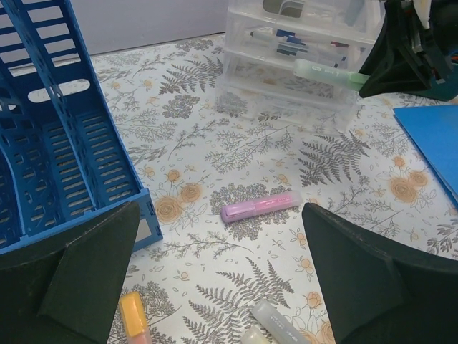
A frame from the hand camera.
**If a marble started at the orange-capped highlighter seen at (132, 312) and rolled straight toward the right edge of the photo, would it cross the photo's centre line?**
yes

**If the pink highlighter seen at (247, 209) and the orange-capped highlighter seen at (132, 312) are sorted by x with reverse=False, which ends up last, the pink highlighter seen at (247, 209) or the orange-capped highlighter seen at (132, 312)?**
the pink highlighter

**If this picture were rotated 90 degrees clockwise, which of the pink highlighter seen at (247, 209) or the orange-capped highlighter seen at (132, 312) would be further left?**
the orange-capped highlighter

